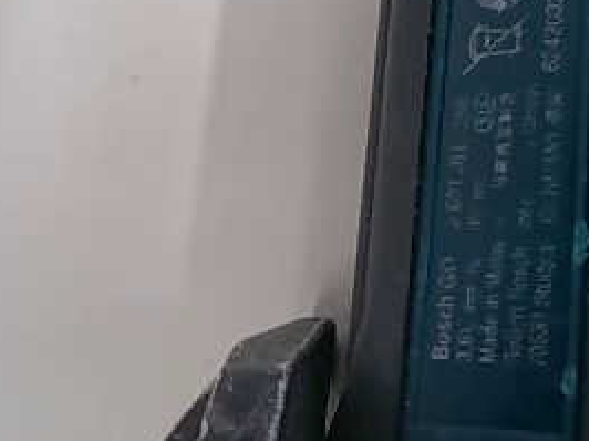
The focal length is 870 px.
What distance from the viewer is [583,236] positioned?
0.071m

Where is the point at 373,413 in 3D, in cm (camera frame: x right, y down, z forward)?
(0.7, 1.7, 7.7)

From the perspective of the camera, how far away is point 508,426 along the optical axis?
71 mm

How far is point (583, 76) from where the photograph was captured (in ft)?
0.242

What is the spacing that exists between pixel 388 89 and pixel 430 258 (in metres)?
0.019

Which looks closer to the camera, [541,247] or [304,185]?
[541,247]

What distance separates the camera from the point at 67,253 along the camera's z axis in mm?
112

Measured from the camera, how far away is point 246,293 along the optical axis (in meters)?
0.106

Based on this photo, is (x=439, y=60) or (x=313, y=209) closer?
(x=439, y=60)

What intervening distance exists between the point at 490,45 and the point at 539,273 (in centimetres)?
2.1

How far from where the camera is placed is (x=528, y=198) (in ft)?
0.241

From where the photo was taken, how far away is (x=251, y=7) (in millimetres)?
114

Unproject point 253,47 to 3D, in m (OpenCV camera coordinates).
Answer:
(-0.005, -0.022, 0.113)

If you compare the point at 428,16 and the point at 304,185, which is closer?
the point at 428,16

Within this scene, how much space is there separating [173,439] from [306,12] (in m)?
0.060

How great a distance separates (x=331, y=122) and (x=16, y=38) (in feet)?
0.140

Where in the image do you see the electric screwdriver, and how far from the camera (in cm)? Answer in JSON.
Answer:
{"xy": [548, 165], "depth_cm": 7.3}

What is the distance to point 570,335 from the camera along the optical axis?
71 mm
